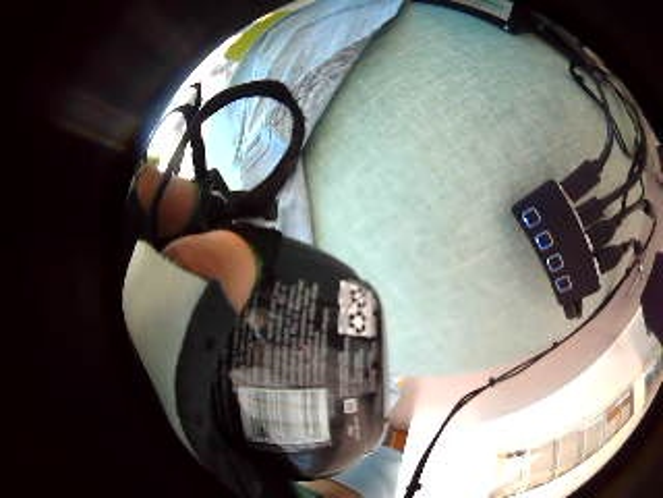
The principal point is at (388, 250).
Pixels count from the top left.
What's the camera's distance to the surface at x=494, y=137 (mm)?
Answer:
91 mm.
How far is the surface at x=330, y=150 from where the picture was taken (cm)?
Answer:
14 cm.
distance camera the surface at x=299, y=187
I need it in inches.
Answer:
6 in.
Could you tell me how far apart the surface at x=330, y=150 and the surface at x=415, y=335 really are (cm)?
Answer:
23 cm.
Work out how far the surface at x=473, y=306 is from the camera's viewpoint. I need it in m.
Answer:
0.15 m.
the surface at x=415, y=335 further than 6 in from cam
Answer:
Yes.
